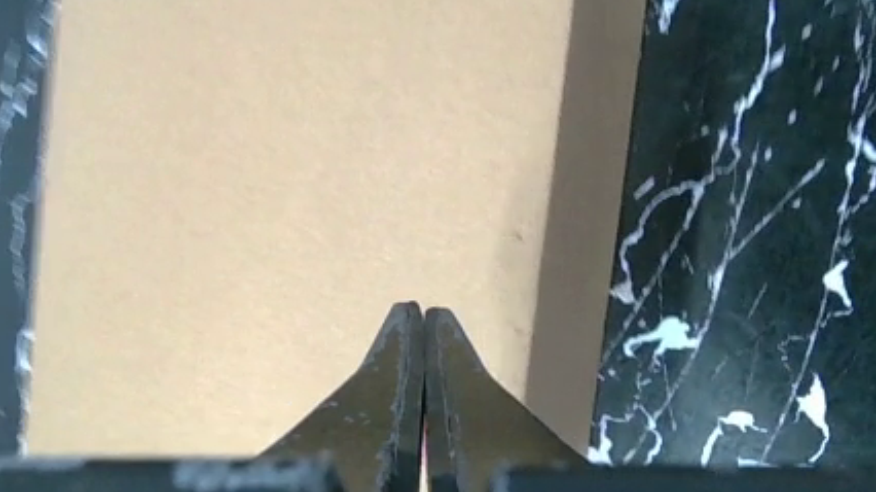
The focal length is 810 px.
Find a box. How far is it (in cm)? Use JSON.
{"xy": [344, 73], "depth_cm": 21.4}
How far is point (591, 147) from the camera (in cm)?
21.2
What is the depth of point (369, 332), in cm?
21.1
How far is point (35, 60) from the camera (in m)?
0.37
